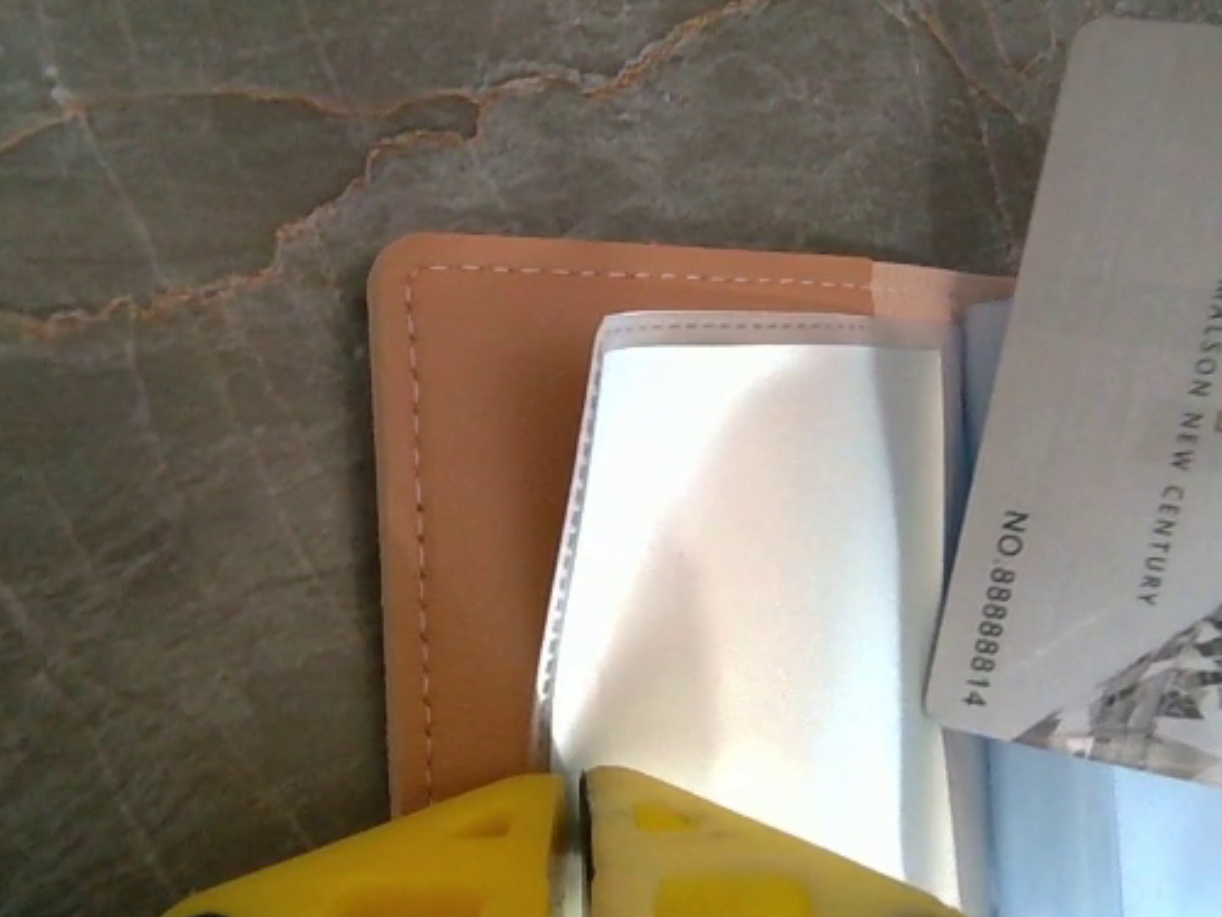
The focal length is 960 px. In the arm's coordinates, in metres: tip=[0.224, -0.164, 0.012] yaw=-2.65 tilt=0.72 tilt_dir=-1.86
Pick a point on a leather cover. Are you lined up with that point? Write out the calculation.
Leather cover: pixel (482, 319)
Spot straight below the gripper: (544, 810)
Gap right in the picture ≈ -0.008 m
Gap up in the picture ≈ 0.049 m
Picture right, in the arm's axes = (cos(yaw), sin(yaw)) = (cos(-2.65), sin(-2.65)) = (-0.882, -0.472)
Picture up, in the arm's axes = (-sin(yaw), cos(yaw)) = (0.472, -0.882)
Move = gap right * picture right + gap up * picture up = -0.008 * (-0.882, -0.472) + 0.049 * (0.472, -0.882) = (0.030, -0.039) m
Target = tip + move = (0.224, -0.164) + (0.030, -0.039) = (0.254, -0.203) m
Length of the move = sqrt(0.030^2 + (-0.039)^2) = 0.049 m
Lined up (within 0.02 m)? 0.049 >= 0.02, so no
